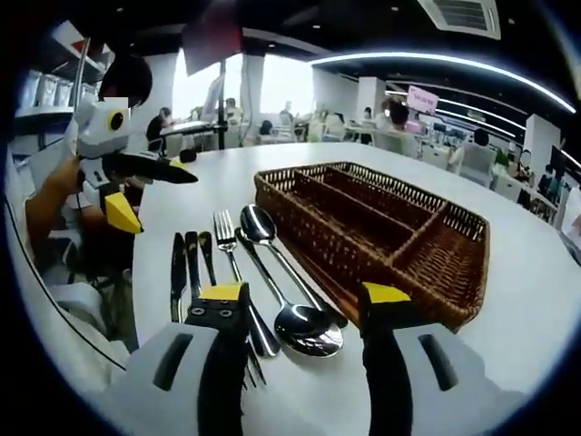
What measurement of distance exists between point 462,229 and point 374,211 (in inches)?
8.11

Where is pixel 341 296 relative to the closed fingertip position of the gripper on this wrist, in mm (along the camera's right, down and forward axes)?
(30, 33, 37)

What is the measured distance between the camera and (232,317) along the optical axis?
0.074m

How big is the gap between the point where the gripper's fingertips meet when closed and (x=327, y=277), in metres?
0.066

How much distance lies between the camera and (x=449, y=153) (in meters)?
1.846

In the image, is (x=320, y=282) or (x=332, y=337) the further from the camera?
(x=320, y=282)

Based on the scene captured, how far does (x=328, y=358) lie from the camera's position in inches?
4.34

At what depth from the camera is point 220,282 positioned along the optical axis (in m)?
0.173

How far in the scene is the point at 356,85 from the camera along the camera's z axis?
5.040m

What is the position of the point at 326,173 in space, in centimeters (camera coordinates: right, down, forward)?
(6.1, -6.6, 41.2)

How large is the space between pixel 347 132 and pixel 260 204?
133.86 inches

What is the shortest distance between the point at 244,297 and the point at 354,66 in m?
5.829

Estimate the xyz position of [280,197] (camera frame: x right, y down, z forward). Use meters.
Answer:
(-0.024, -0.008, 0.256)

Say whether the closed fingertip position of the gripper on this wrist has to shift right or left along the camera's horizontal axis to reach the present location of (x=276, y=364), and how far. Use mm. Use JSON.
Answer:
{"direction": "left", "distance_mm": 27}

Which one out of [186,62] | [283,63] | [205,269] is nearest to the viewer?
[205,269]

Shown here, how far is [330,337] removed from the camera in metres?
0.104

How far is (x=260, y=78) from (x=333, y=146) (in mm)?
3901

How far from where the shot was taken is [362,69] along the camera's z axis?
13.700 feet

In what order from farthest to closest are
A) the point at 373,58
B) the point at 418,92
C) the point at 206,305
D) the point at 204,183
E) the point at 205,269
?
1. the point at 373,58
2. the point at 418,92
3. the point at 204,183
4. the point at 205,269
5. the point at 206,305

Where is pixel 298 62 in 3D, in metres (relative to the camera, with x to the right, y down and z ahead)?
(-0.003, -3.591, 3.956)

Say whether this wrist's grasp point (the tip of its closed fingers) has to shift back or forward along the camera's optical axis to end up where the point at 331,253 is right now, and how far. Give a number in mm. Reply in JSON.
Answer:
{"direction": "forward", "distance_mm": 61}

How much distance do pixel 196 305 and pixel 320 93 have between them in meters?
5.469

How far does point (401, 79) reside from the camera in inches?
149.80

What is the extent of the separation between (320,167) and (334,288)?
10.97 inches

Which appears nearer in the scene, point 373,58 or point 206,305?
point 206,305

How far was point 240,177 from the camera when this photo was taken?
1.488ft

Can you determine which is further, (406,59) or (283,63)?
(283,63)
